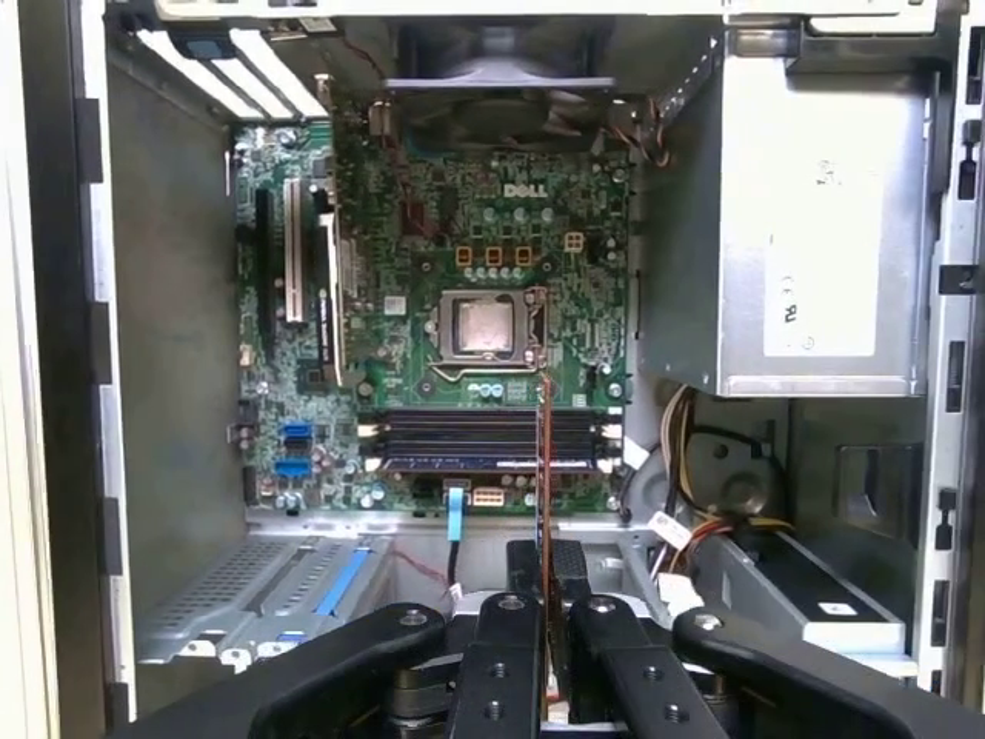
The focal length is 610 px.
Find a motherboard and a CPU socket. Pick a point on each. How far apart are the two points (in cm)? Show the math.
Motherboard: pixel (419, 285), depth ≈ 38.1 cm
CPU socket: pixel (487, 330), depth ≈ 37.7 cm
Difference across the image ≈ 5.1 cm
Depth difference = 38.1 − 37.7 = 0.4 cm
Straight-line distance = √(difference across the image² + depth difference²) = √(5.1² + 0.4²) = 5.1 cm
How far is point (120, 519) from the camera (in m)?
0.241
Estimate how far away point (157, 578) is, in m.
0.299
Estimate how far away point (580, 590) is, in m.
0.132
